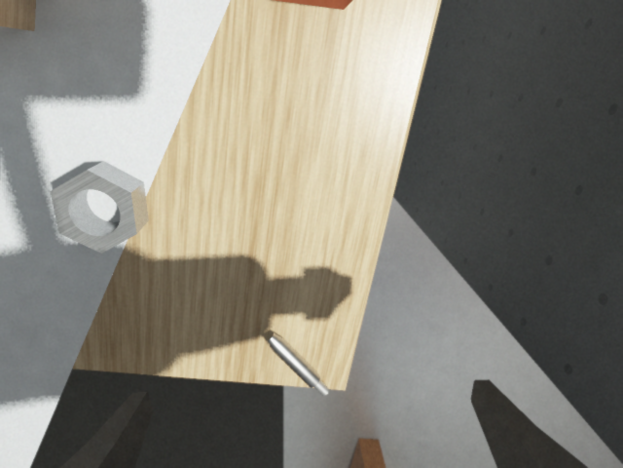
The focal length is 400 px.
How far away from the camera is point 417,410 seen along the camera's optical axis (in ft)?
4.21

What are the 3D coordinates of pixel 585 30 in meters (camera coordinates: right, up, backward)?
(0.209, 0.155, -0.306)

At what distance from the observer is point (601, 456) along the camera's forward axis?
1425mm

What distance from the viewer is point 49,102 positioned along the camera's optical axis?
16.6 cm

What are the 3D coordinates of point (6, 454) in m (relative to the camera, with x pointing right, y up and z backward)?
(-0.181, -0.131, -0.237)

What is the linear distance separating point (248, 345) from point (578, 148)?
275 mm

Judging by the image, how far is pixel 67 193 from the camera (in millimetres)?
164

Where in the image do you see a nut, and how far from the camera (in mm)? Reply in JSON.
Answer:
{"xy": [88, 222], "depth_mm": 177}

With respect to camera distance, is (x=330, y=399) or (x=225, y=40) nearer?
(x=225, y=40)

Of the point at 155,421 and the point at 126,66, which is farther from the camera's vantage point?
the point at 155,421

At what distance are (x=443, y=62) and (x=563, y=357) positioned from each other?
435 millimetres

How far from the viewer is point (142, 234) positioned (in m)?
0.19

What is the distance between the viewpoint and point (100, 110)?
0.17 meters

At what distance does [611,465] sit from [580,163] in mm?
1703

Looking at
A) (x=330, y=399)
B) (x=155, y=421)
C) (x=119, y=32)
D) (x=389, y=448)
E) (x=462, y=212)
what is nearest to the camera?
(x=119, y=32)

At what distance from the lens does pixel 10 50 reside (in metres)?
0.16

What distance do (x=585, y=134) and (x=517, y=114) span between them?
95mm

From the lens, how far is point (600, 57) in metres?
0.29

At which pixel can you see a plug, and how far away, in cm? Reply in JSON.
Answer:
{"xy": [296, 363], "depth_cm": 21.6}
